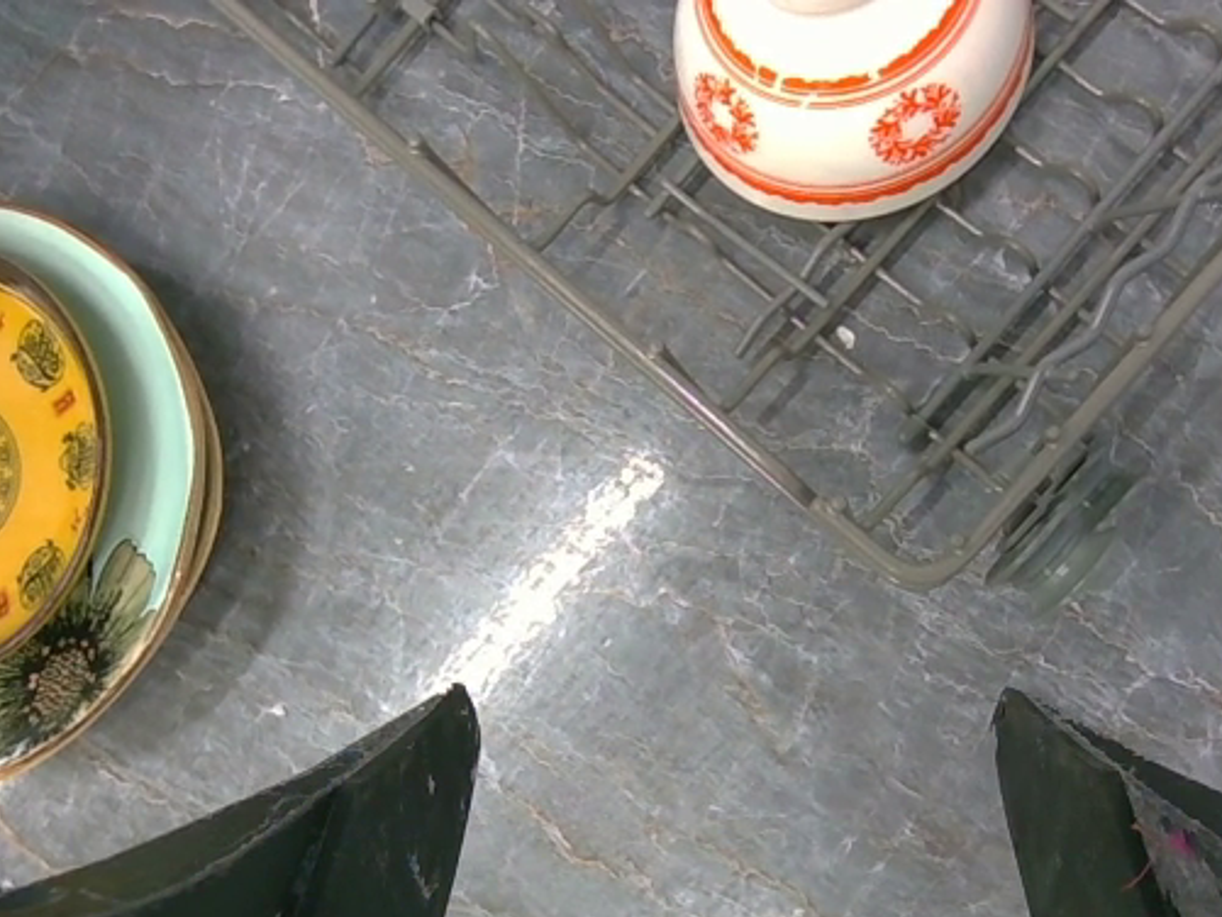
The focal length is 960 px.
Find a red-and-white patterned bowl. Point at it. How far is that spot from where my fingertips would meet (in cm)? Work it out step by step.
Where the fingertips would meet: at (734, 721), depth ≈ 14.9 cm
Red-and-white patterned bowl: at (830, 108), depth ≈ 26.6 cm
Ahead = object depth - fingertip depth = 26.6 - 14.9 = 11.7 cm
Right of the fingertips ≈ 2.5 cm
Down from the fingertips ≈ -15.5 cm
Total distance = √(ahead² + right² + down²) = √(11.7² + 2.5² + (-15.5)²) = 19.6 cm
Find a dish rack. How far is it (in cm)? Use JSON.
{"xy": [915, 371], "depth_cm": 30.8}
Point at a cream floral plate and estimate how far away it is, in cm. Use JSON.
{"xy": [37, 696], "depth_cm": 32.0}
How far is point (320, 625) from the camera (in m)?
0.333
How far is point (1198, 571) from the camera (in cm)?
29.1
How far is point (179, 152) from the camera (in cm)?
35.3
